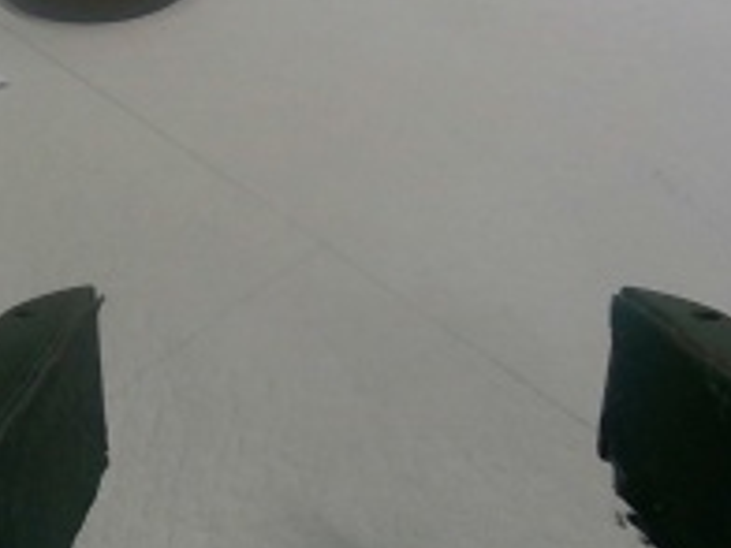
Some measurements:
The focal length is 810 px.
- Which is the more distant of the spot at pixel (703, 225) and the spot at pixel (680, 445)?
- The spot at pixel (703, 225)
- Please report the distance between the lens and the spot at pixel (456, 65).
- About 26 cm
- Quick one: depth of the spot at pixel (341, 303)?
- About 18 cm
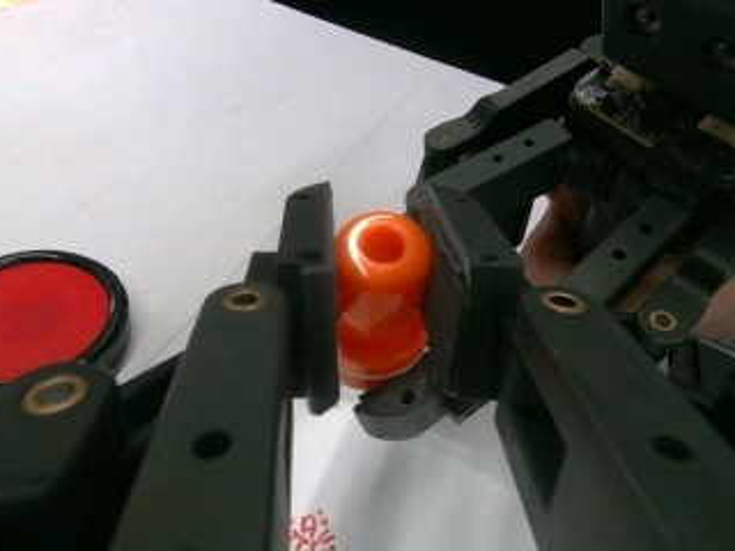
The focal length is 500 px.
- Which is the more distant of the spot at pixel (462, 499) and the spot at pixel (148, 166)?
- The spot at pixel (148, 166)
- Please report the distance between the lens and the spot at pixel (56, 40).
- About 34 cm
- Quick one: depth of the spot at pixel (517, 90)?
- About 15 cm
